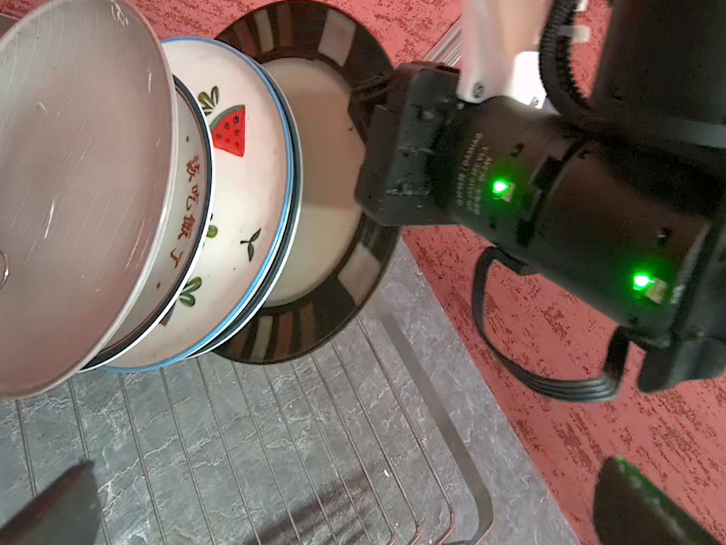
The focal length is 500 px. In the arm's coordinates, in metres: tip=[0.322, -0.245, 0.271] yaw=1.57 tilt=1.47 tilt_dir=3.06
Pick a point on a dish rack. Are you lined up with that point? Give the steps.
Dish rack: at (290, 482)
Spot straight below the gripper: below the image
Error right in the image ≈ 0.157 m
Error up in the image ≈ 0.162 m
Image right, in the arm's axes = (cos(yaw), sin(yaw)) = (cos(1.57), sin(1.57)) = (0.001, 1.000)
Image up, in the arm's axes = (-sin(yaw), cos(yaw)) = (-1.000, 0.001)
Move = error right × image right + error up × image up = 0.157 × (0.001, 1.000) + 0.162 × (-1.000, 0.001) = (-0.162, 0.157) m
Target = tip + move = (0.322, -0.245) + (-0.162, 0.157) = (0.160, -0.088) m
Distance to move = √((-0.162)² + 0.157²) = 0.226 m
Lined up (within 0.02 m)? 0.226 ≥ 0.02, so no
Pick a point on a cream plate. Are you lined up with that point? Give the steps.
Cream plate: at (67, 102)
Spot straight below the gripper: below the image
Error right in the image ≈ -0.106 m
Error up in the image ≈ 0.222 m
Image right, in the arm's axes = (cos(yaw), sin(yaw)) = (cos(1.57), sin(1.57)) = (0.001, 1.000)
Image up, in the arm's axes = (-sin(yaw), cos(yaw)) = (-1.000, 0.001)
Move = error right × image right + error up × image up = -0.106 × (0.001, 1.000) + 0.222 × (-1.000, 0.001) = (-0.222, -0.106) m
Target = tip + move = (0.322, -0.245) + (-0.222, -0.106) = (0.100, -0.351) m
Distance to move = √((-0.222)² + (-0.106)²) = 0.246 m
Lined up (within 0.02 m)? 0.246 ≥ 0.02, so no
